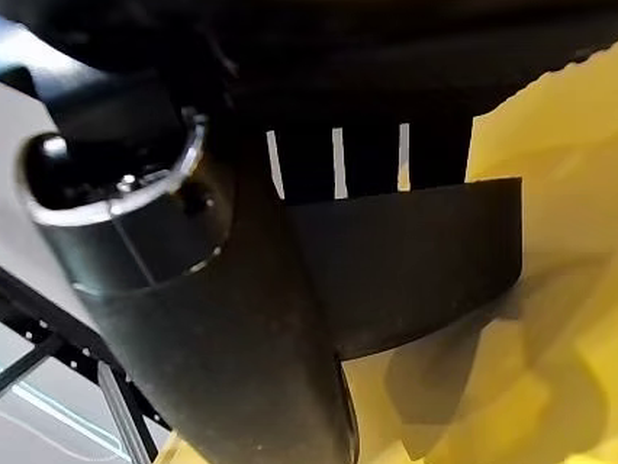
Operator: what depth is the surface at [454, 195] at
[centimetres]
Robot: 8.3 centimetres.
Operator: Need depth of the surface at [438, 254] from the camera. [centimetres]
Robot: 8.3 centimetres.
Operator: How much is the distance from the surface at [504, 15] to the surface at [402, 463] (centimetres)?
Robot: 9.8 centimetres.
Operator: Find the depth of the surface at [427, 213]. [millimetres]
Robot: 79 millimetres.
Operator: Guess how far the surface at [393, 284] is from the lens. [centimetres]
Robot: 7.6 centimetres.
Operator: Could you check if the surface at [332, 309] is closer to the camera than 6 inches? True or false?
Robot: True.
